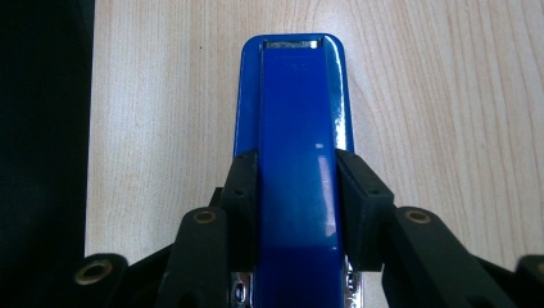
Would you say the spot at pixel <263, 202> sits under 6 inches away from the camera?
Yes.
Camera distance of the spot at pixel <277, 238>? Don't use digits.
Three inches.
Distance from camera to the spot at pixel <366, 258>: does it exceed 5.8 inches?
No.
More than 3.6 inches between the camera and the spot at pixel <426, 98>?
Yes.
